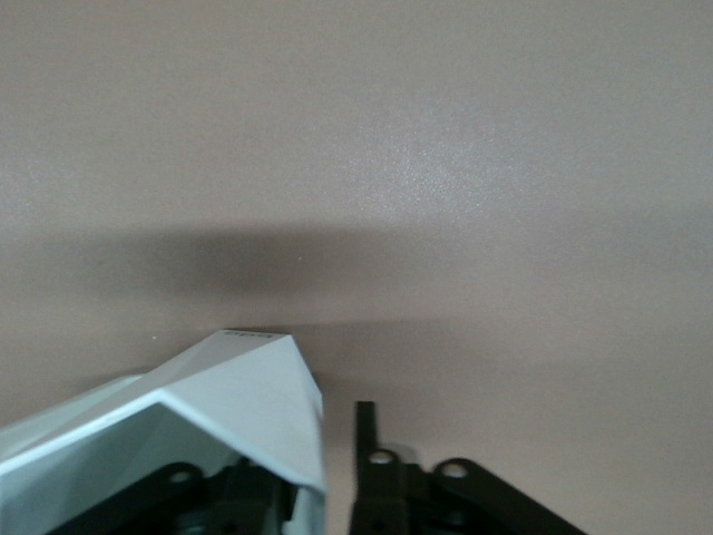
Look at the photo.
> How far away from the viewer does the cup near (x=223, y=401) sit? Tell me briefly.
The cup near (x=223, y=401) sits 0.105 metres from the camera.
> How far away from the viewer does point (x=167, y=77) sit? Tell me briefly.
Point (x=167, y=77) sits 0.175 metres from the camera.
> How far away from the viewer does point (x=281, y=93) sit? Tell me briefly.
Point (x=281, y=93) sits 0.176 metres from the camera.
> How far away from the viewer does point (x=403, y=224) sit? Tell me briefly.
Point (x=403, y=224) sits 0.184 metres from the camera.
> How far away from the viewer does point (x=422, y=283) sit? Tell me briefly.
Point (x=422, y=283) sits 0.188 metres from the camera.
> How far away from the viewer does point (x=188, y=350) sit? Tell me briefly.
Point (x=188, y=350) sits 0.172 metres from the camera.
